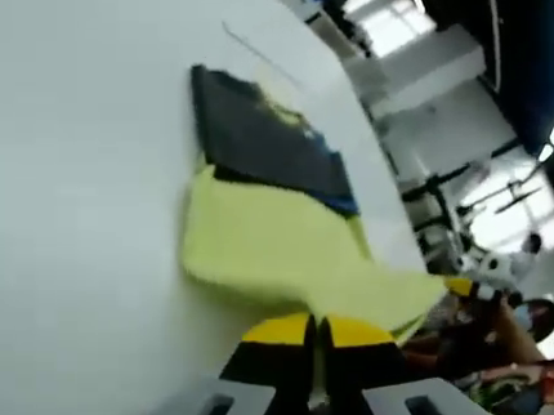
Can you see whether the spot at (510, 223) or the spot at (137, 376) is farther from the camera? spot at (510, 223)
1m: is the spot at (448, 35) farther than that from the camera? yes
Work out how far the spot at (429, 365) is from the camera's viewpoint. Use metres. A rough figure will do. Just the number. 0.78
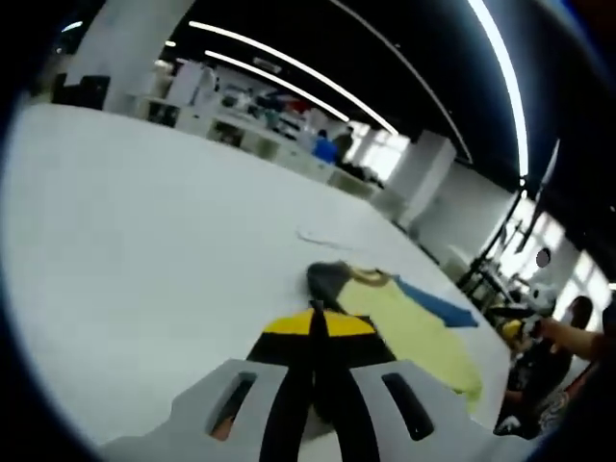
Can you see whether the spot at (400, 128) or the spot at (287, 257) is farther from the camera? spot at (400, 128)
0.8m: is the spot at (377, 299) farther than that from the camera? no
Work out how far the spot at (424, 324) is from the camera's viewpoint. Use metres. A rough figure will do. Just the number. 0.34
